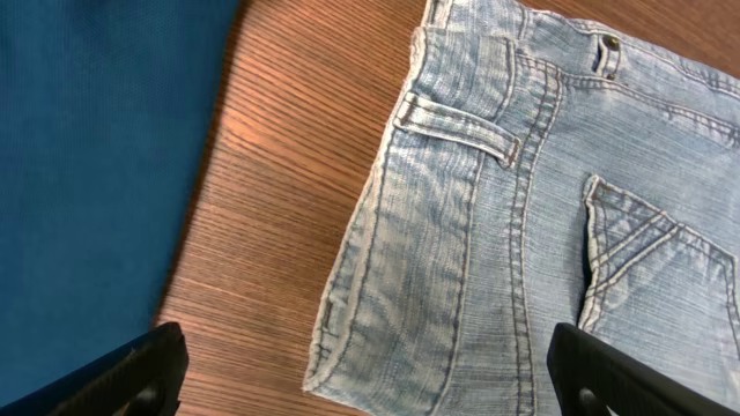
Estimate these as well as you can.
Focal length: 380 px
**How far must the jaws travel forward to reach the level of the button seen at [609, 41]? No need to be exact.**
Approximately 0.13 m.

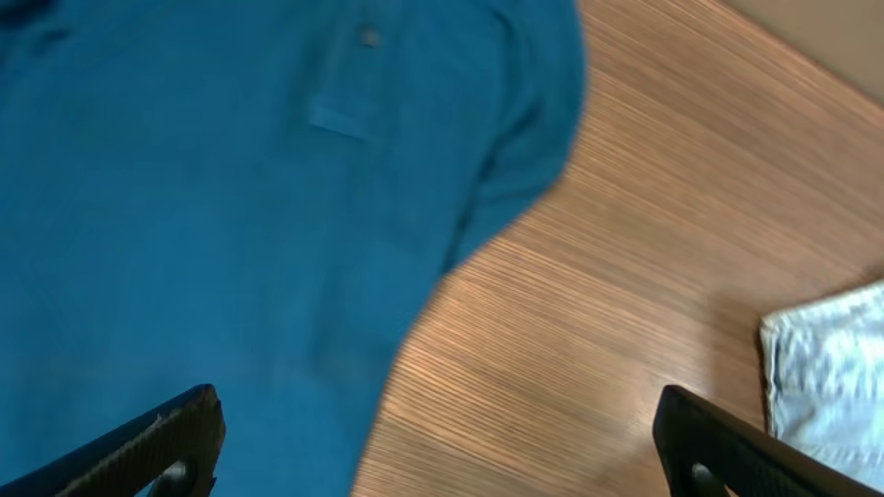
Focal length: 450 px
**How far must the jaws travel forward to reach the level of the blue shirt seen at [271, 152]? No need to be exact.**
Approximately 0.16 m.

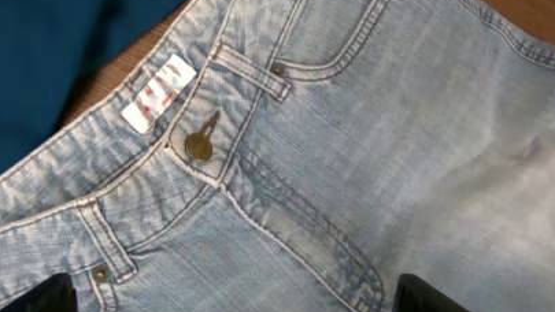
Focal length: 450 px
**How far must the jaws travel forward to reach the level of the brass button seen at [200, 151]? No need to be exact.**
Approximately 0.16 m.

